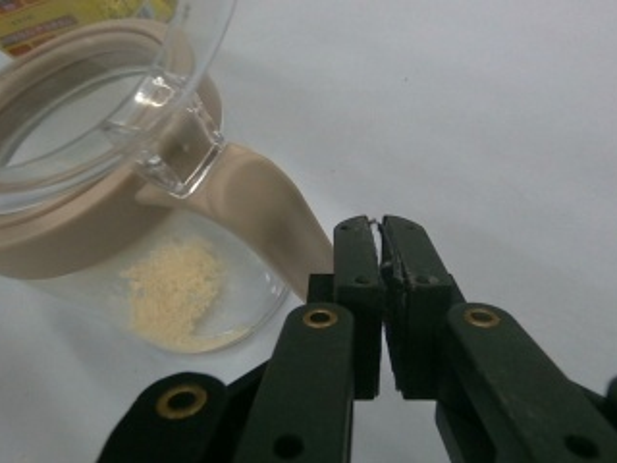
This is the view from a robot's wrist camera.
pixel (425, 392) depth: 75 mm.
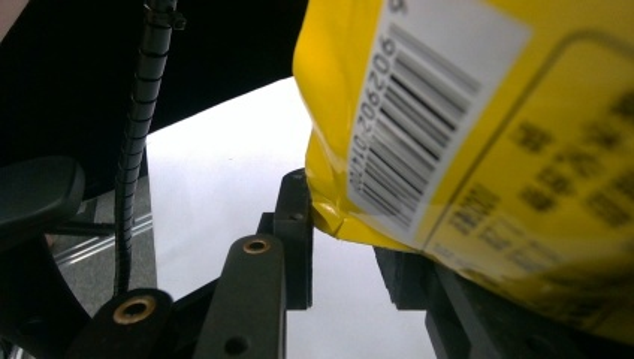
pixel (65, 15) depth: 845 mm.
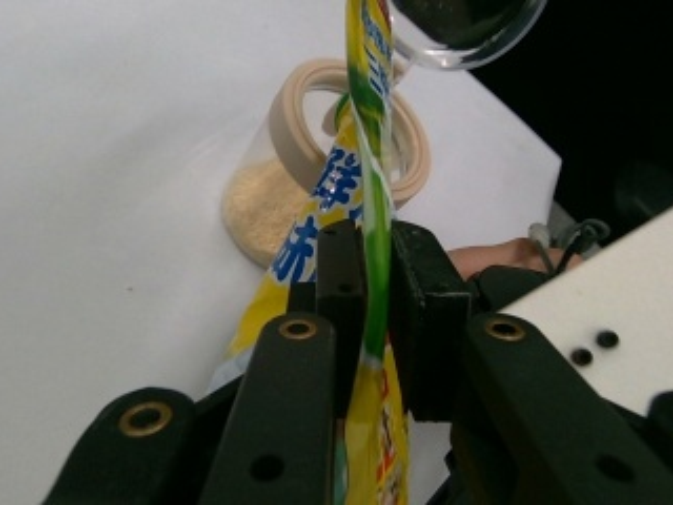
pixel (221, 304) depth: 241 mm.
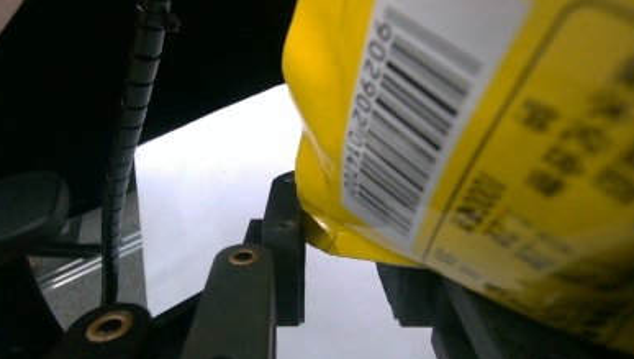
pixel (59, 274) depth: 1194 mm.
